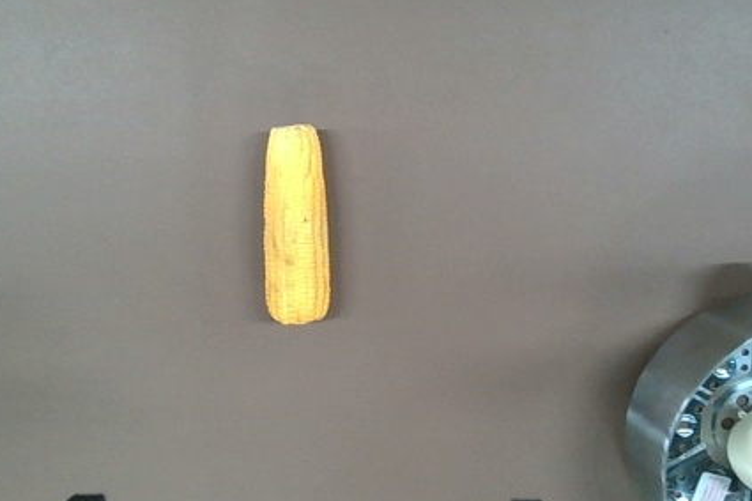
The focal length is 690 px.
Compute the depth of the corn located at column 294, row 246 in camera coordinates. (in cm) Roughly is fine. 52 cm or so.
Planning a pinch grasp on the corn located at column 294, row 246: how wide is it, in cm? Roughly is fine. About 5 cm.
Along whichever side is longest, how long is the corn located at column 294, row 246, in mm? close to 152 mm
